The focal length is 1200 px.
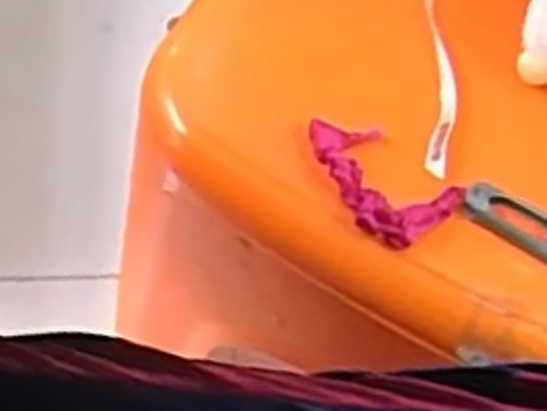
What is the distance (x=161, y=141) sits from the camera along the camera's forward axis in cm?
53.9

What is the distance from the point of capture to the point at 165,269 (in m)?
0.561

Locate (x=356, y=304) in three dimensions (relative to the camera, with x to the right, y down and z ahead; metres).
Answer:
(0.035, 0.041, 0.503)

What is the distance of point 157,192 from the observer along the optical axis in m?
0.543

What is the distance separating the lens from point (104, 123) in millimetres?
925

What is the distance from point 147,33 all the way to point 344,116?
0.452 metres

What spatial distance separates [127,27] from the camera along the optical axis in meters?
0.954

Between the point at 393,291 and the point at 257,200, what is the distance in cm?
7.1

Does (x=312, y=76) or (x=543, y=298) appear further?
(x=312, y=76)

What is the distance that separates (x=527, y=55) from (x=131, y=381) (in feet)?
0.938

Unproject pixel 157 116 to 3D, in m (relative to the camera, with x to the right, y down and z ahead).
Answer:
(-0.052, -0.040, 0.541)

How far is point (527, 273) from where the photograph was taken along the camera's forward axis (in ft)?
1.619

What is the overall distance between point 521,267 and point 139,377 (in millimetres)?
203

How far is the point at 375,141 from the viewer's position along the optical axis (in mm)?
528

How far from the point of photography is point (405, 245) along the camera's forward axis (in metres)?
0.486

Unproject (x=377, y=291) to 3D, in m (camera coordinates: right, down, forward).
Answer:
(0.043, 0.036, 0.496)

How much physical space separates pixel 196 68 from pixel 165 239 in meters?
0.081

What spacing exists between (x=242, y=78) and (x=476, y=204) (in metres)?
0.122

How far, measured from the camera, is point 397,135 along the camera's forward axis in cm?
52.8
